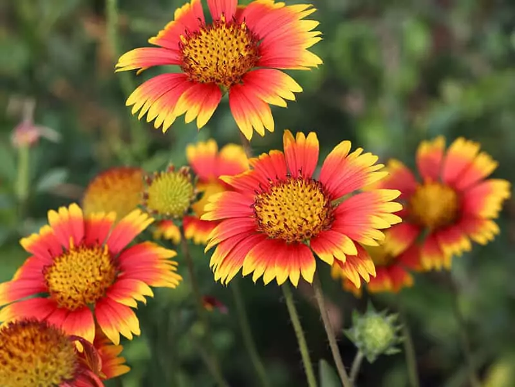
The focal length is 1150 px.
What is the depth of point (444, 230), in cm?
46.9
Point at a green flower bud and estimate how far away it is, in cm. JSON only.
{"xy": [374, 333], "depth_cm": 40.7}
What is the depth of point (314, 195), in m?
0.391
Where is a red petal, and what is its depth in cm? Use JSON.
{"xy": [300, 153], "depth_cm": 40.5}
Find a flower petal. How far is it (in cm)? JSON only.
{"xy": [367, 215], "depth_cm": 38.1}
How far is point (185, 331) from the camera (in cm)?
47.5
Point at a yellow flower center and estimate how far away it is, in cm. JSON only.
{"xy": [293, 209], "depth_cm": 38.4}
